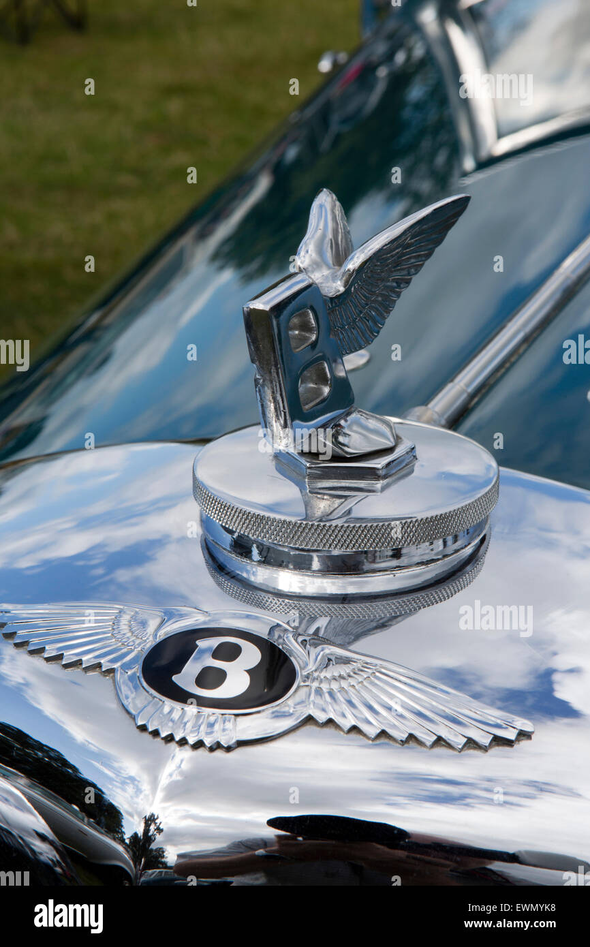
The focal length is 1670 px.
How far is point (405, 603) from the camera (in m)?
0.43
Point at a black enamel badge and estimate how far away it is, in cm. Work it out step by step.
Location: (219, 670)
Endpoints: (141, 665), (296, 675)
Size in pixels = √((296 − 141)² + (675 − 665)²) = 155 px
Physical size ≈ 3.9 cm
Distance = focal length × physical size ÷ size in pixels = 1670 × 3.9 ÷ 155 = 42.0 cm
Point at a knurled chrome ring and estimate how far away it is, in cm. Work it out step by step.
Location: (347, 531)
Endpoints: (199, 505), (480, 522)
Size in pixels = √((480 − 199)² + (522 − 505)²) = 282 px
Physical size ≈ 7.2 cm
Distance = focal length × physical size ÷ size in pixels = 1670 × 7.2 ÷ 282 = 42.6 cm
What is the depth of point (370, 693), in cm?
41.5
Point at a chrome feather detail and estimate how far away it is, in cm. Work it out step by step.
Location: (369, 264)
Endpoints: (325, 300), (466, 196)
Size in pixels = √((466 − 325)² + (300 − 196)²) = 175 px
Physical size ≈ 4.6 cm
Distance = focal length × physical size ÷ size in pixels = 1670 × 4.6 ÷ 175 = 43.9 cm
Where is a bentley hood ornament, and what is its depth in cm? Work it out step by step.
Location: (336, 449)
Endpoints: (333, 196), (336, 594)
Size in pixels = √((336 − 333)² + (594 − 196)²) = 398 px
Physical size ≈ 10.4 cm
Distance = focal length × physical size ÷ size in pixels = 1670 × 10.4 ÷ 398 = 43.6 cm
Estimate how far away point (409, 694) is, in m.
0.41
